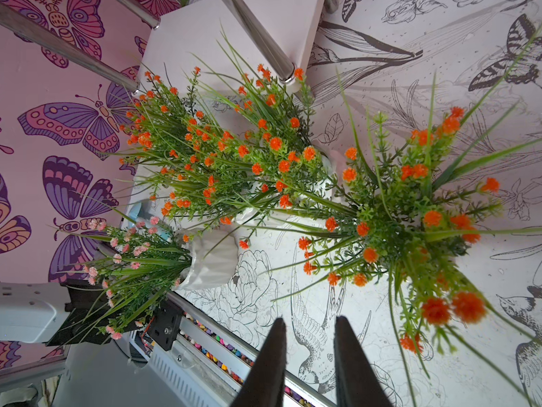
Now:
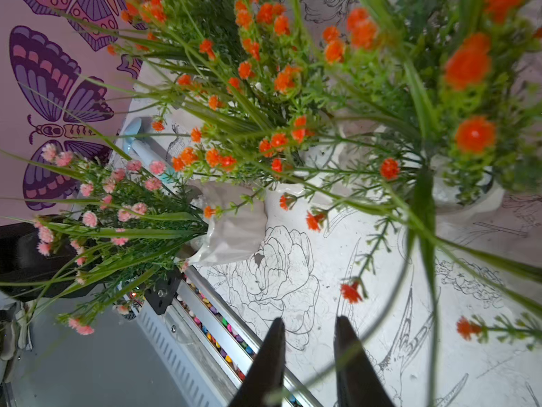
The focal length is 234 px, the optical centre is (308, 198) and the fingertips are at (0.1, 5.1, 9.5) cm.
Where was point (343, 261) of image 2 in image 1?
[289, 262]
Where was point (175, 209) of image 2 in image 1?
[168, 247]
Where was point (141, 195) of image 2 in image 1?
[146, 240]
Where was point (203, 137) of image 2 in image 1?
[176, 196]
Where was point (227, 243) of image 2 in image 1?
[207, 267]
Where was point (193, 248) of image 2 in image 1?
[184, 277]
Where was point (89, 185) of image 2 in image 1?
[115, 238]
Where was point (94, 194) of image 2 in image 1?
[119, 244]
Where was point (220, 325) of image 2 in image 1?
[215, 342]
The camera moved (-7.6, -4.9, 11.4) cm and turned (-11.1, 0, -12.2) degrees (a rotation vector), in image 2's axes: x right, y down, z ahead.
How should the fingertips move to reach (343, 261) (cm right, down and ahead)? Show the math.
In image 1: (289, 262)
Lens distortion: small
Without the rotation = (289, 262) rotated by (11.1, 0, 12.2) degrees = (282, 210)
Shift in x = 282 - 343 = -61 px
Pixels from centre = 282 - 308 = -26 px
Depth = (focal length * move right - pixels from centre * move ahead) / shift = (234 * (-7.6) - (-26) * 11.4) / (-61) = (-1778.4 - (-296.4)) / (-61) = -1482 / (-61) = 24.3 cm
Right of the camera ~ 3.7 cm
Down from the camera ~ 6.1 cm
From the fingertips = (right, down, depth) - fingertips = (3.7, 6.1, 24.3) - (0.1, 5.1, 9.5) = (3.6, 1.0, 14.8) cm
Between the fingers? no
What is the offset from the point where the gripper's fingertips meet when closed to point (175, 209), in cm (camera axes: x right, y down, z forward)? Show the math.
In image 1: (168, 247)
Lens distortion: small, but non-square pixels can throw off triangulation
Estimated depth ~ 19.8 cm
Right of the camera = (x - centre x) * depth / focal length = (175 - 308) * 19.8 / 234 = -11.3 cm
Down from the camera = (y - centre y) * depth / focal length = (209 - 198) * 19.8 / 234 = 0.9 cm
From the fingertips = (right, down, depth) - fingertips = (-11.3, 0.9, 19.8) - (0.1, 5.1, 9.5) = (-11.4, -4.2, 10.3) cm
Between the fingers? no
